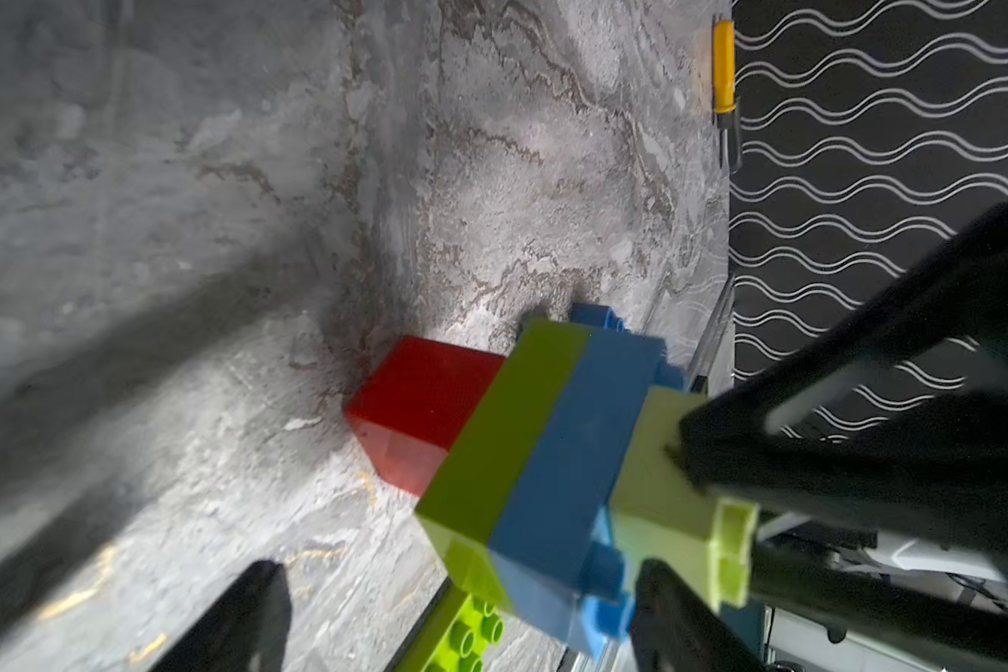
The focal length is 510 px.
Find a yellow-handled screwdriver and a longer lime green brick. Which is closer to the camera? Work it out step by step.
Yellow-handled screwdriver: at (722, 56), depth ≈ 46.7 cm
Longer lime green brick: at (692, 528), depth ≈ 9.6 cm
Depths: 9.6 < 46.7
Closer: longer lime green brick
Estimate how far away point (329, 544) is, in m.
0.146
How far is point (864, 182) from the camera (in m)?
0.561
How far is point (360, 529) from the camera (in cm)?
15.6
